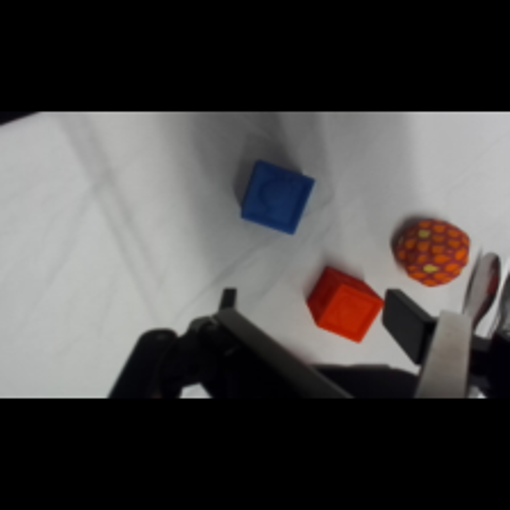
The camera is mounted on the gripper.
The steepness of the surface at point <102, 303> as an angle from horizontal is 0°.
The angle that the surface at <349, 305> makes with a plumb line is 88°.
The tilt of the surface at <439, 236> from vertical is 39°.
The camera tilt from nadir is 16°.
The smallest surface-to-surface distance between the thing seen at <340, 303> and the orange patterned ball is 4.1 cm.
